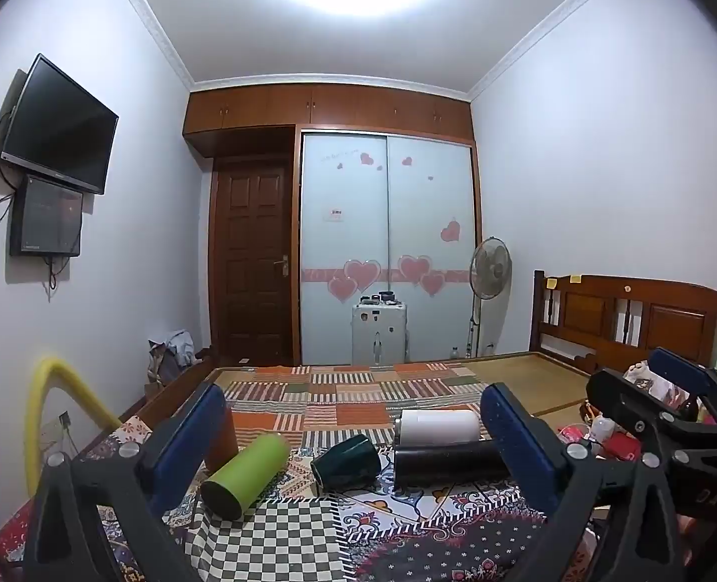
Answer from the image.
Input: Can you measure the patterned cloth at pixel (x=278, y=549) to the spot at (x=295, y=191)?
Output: Roughly 2.31 m.
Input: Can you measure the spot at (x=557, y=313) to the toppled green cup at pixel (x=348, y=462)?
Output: Roughly 1.67 m.
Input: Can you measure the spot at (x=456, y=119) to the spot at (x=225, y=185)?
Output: Roughly 2.34 m.
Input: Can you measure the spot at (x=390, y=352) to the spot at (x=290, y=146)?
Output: Roughly 2.07 m.
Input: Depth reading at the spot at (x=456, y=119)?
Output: Roughly 2.41 m.
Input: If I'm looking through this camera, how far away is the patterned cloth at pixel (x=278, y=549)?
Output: Roughly 0.25 m.
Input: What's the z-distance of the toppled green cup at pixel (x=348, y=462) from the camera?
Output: Roughly 0.38 m.
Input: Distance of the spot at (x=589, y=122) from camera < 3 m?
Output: Yes.
